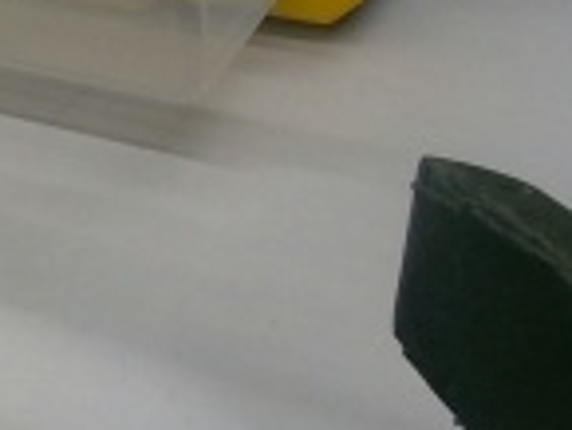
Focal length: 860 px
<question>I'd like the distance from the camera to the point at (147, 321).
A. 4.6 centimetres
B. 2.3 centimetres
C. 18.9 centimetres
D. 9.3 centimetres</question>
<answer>C</answer>
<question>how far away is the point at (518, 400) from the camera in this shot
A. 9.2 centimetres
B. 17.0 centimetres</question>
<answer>A</answer>
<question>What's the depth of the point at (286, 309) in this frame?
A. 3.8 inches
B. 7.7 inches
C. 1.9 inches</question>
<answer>B</answer>
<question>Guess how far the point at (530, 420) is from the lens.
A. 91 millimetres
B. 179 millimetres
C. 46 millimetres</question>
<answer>A</answer>
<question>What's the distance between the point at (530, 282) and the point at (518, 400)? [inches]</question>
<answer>0.5 inches.</answer>
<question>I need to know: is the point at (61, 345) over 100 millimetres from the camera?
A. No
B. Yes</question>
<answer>B</answer>
